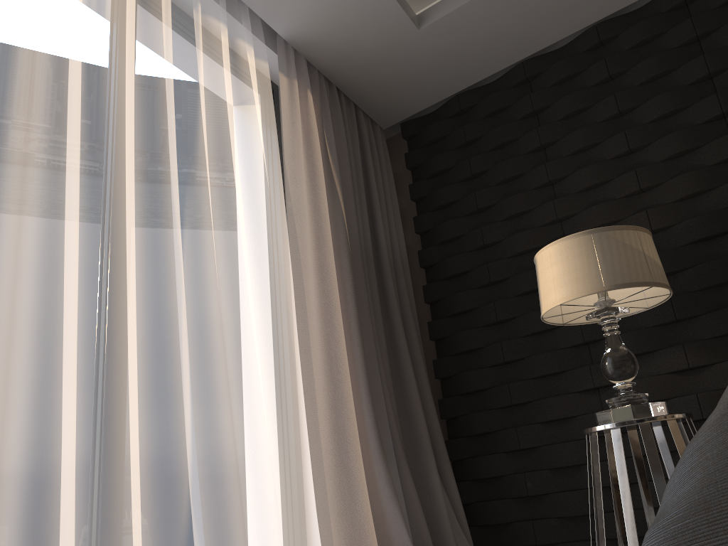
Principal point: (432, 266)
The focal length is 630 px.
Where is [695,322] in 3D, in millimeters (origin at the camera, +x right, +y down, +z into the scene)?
(1066, 226, 2536)

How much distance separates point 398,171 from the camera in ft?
12.1

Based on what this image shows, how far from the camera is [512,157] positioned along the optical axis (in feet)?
10.3

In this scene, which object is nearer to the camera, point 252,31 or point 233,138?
point 233,138

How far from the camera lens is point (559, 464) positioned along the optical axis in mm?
2694

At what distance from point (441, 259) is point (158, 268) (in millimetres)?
1676

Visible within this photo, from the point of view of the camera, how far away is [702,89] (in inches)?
107

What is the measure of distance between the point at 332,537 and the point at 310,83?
2059mm

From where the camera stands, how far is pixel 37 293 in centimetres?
149

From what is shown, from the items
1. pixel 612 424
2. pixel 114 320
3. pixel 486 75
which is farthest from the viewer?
pixel 486 75

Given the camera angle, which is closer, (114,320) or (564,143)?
(114,320)

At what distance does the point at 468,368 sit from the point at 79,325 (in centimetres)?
185

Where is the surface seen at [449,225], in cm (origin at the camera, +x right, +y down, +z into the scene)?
(9, -22, 328)

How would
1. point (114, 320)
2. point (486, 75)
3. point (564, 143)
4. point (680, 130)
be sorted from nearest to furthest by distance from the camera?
point (114, 320)
point (680, 130)
point (564, 143)
point (486, 75)

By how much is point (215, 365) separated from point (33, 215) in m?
0.67

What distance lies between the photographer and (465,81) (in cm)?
335

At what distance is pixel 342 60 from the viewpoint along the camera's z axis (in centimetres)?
305

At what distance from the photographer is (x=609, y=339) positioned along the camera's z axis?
85.9 inches

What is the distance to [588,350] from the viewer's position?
2.77 metres

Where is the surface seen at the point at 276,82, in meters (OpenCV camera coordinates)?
(-0.78, -0.93, 3.15)

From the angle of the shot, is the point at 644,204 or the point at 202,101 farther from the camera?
the point at 644,204

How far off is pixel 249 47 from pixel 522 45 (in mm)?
1342

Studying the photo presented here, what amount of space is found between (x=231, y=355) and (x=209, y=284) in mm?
254
